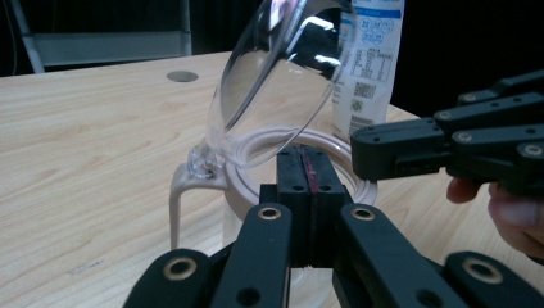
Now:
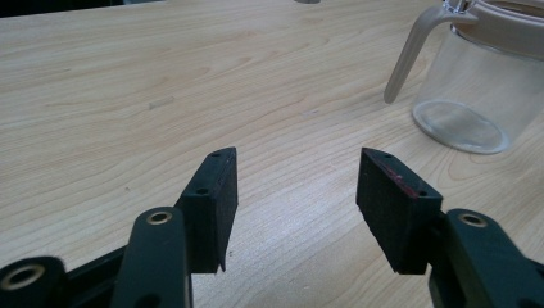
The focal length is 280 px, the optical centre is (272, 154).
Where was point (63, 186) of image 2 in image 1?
out of view
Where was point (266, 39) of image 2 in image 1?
[98, 136]
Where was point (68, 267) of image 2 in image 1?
out of view
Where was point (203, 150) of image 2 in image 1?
out of view
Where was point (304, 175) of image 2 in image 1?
out of view
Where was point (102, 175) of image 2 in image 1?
out of view
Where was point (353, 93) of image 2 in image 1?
[166, 222]
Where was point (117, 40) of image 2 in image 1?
out of view
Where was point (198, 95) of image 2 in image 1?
out of view
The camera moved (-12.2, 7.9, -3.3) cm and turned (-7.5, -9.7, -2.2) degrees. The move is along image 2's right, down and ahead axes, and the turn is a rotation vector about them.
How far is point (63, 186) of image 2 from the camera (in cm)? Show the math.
Same point in image 1: out of view, so can't triangulate
Depth: about 16.7 cm
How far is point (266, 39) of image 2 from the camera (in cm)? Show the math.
Same point in image 1: (98, 136)
Lens distortion: small
With the camera's turn undone = (98, 136) rotated by (7.5, 9.7, 2.2) degrees = (157, 96)
Parallax in x = 157 - 266 = -109 px
Pixels from centre = 157 - 272 = -115 px
Depth = (focal length * move right - pixels from centre * move ahead) / parallax = (280 * (-12.2) - (-115) * (-3.3)) / (-109) = (-3416 - 379.5) / (-109) = -3795.5 / (-109) = 34.8 cm
